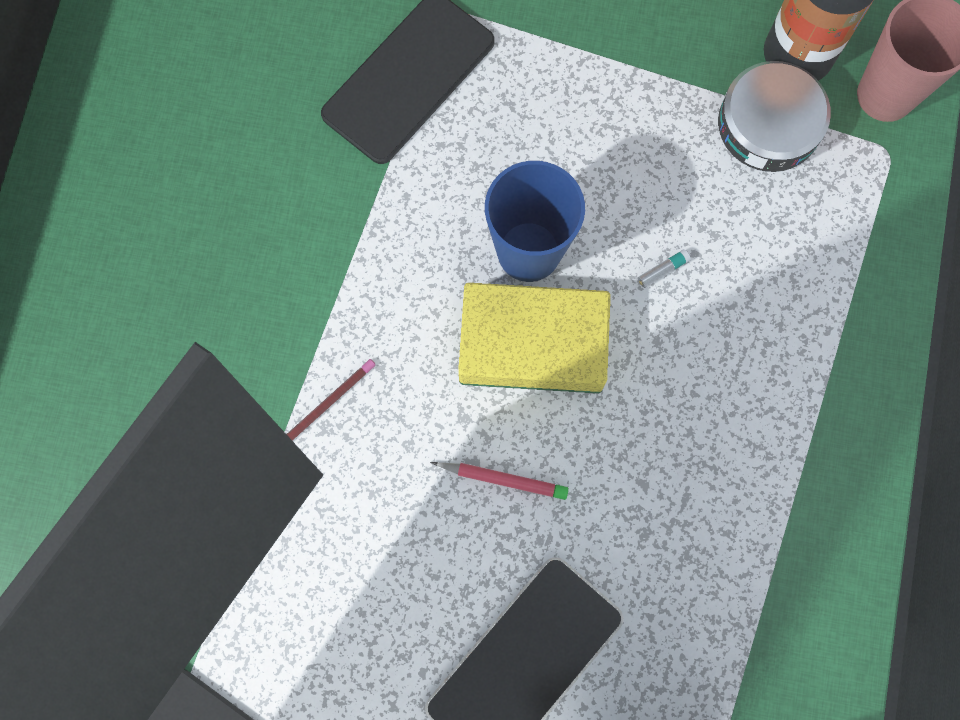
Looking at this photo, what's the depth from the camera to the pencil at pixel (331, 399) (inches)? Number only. 36.7
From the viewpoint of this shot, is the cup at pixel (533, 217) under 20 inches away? Nope
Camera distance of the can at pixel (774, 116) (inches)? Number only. 37.7
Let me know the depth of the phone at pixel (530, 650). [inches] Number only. 35.0
